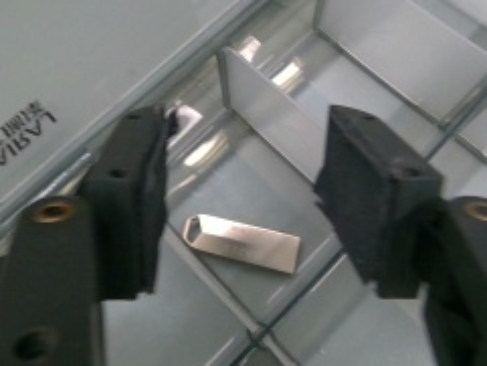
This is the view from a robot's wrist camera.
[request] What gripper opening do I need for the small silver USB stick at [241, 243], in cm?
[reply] It's about 1.2 cm across.
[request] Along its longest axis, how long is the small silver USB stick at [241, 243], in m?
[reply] 0.039 m.
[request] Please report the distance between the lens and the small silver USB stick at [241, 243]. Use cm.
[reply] Maybe 14.4 cm.
